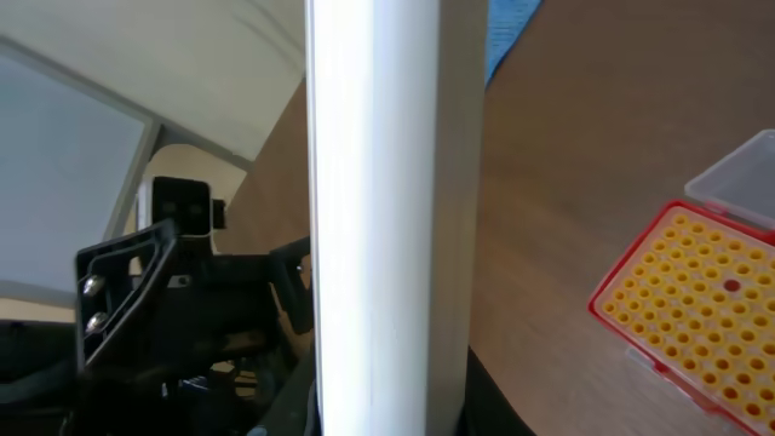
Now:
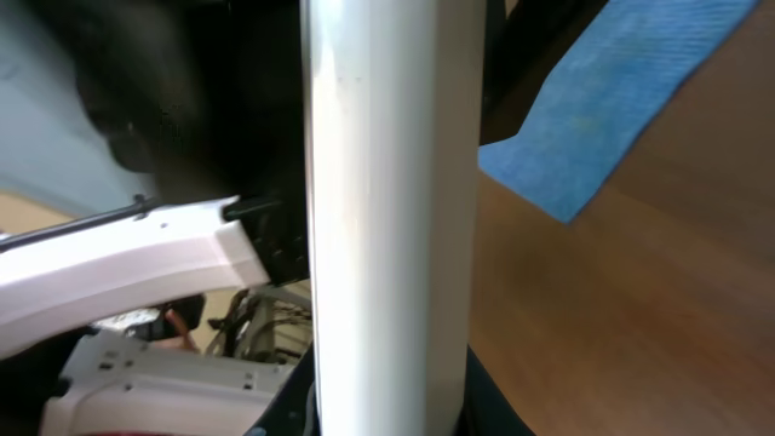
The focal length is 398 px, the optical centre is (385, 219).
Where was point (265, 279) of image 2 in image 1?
moved
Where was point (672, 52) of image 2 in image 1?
[490, 39]
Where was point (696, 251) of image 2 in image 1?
[518, 211]
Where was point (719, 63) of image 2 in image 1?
[524, 48]
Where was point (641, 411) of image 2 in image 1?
[486, 360]
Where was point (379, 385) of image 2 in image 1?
moved
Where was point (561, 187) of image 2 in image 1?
hidden
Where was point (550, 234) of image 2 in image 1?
hidden
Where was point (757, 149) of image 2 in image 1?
[553, 119]
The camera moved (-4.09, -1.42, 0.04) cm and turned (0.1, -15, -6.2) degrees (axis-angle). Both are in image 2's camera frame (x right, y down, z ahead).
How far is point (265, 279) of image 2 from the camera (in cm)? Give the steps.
Match in image 1: it moved, so can't triangulate
Depth by eye ≈ 23.9 cm
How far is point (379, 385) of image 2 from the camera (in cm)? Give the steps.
Match in image 1: it moved, so can't triangulate
Depth by eye ≈ 6.1 cm
